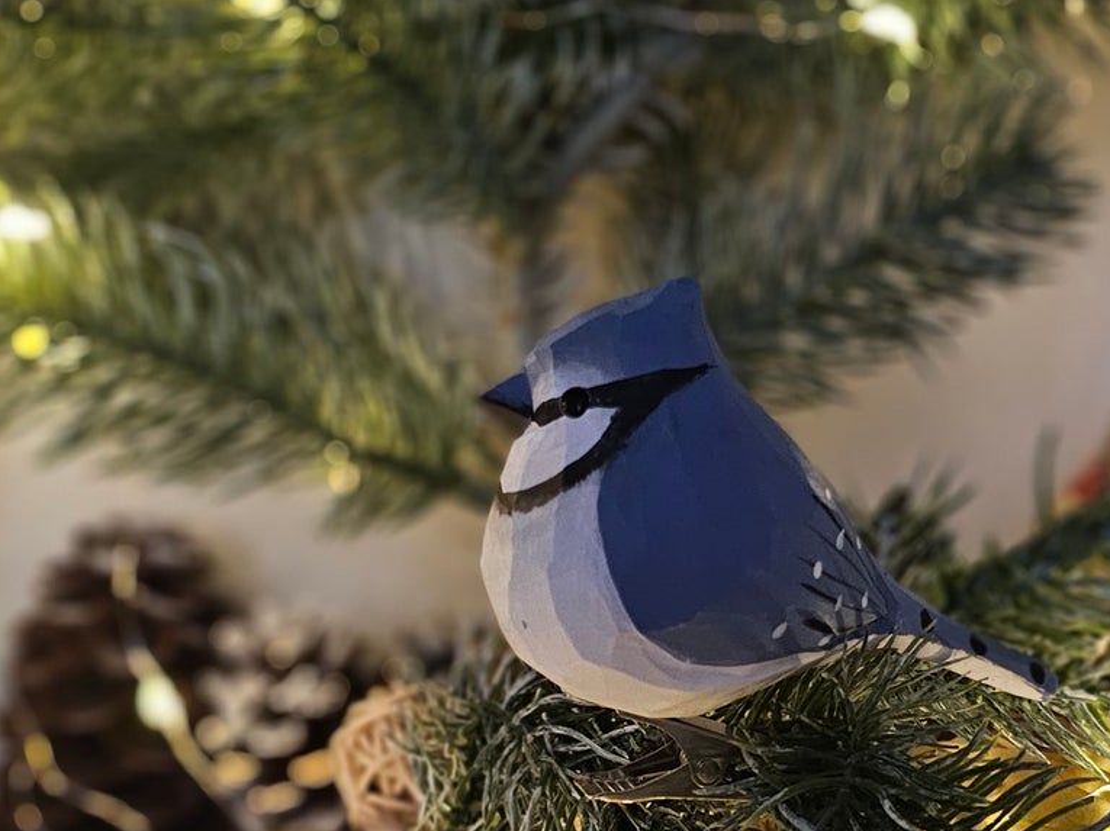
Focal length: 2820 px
> Is the blue jay ornament @ (679, 538) farther from the camera than point (473, 785), or is it the other way around?
point (473, 785)
> distance camera point (200, 656)
62.1 cm
> Between point (884, 648) and point (272, 318), what's closest to the camera?
point (884, 648)
> Judging from the image, how far is point (473, 785) from the blue jay ornament @ (679, 538)?
7.5 cm
> Give the 3D distance separating point (884, 648) and point (272, 318).
16.7 cm
